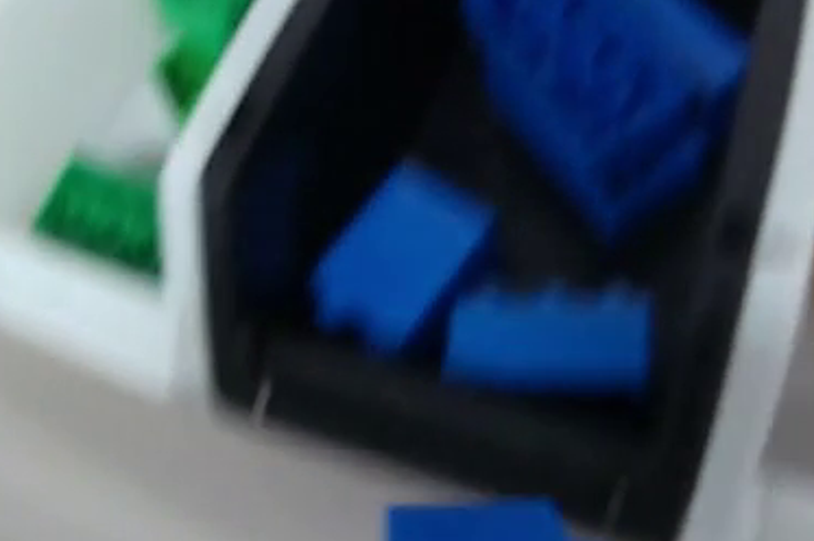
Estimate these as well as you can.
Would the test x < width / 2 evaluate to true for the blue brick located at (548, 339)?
No
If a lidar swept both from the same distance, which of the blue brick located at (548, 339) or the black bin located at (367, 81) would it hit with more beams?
The black bin
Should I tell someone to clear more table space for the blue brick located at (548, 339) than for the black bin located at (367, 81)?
No
